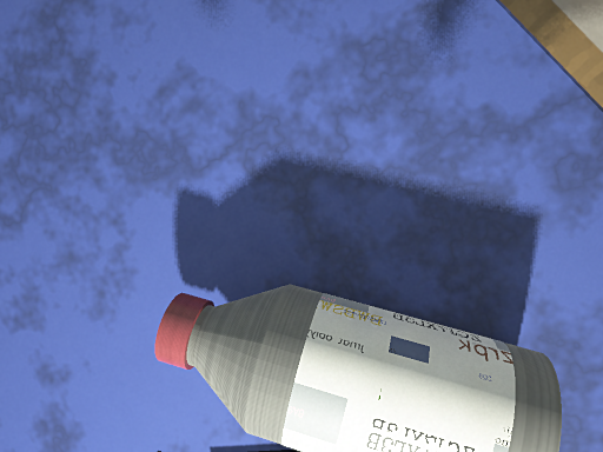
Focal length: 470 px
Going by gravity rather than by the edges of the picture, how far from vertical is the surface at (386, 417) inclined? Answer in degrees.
84 deg
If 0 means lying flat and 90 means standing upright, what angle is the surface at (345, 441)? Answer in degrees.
20 deg
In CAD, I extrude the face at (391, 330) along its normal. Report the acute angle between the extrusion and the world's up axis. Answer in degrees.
66 deg
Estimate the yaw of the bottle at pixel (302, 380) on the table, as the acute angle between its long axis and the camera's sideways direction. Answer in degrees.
13 deg
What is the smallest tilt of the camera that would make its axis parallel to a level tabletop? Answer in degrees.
79 deg
